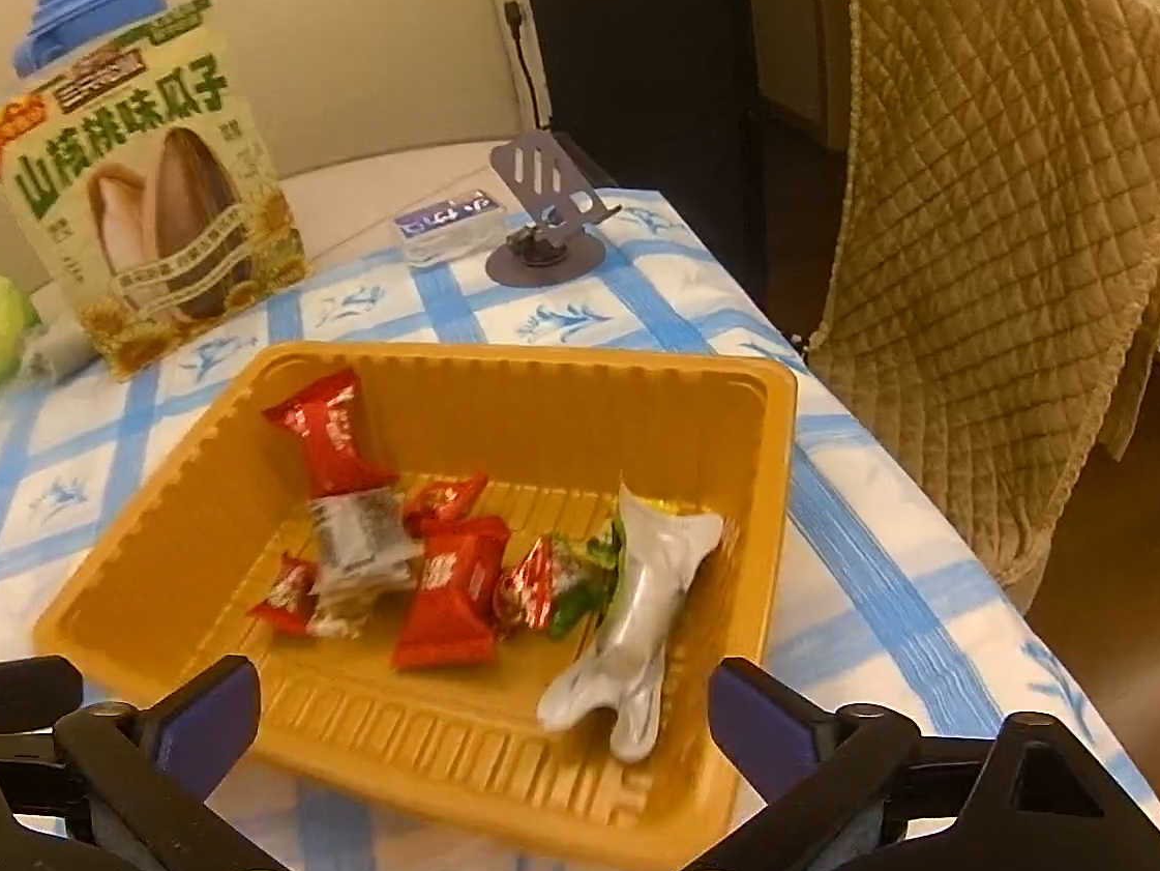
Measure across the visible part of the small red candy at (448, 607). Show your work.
Actual size ≈ 6.0 cm
Endpoints: (441, 665), (460, 522)
Size in the image = sqrt((460 - 441)^2 + (665 - 522)^2) = 144 px
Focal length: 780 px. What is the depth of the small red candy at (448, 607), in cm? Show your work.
Distance = focal length * actual size / size in the image = 780 * 6.0 / 144 = 32.5 cm
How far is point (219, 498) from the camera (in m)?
0.368
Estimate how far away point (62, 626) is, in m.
0.286
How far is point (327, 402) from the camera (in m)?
0.380
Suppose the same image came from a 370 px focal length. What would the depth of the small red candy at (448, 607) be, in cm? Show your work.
Distance = focal length * actual size / size in the image = 370 * 6.0 / 144 = 15.4 cm
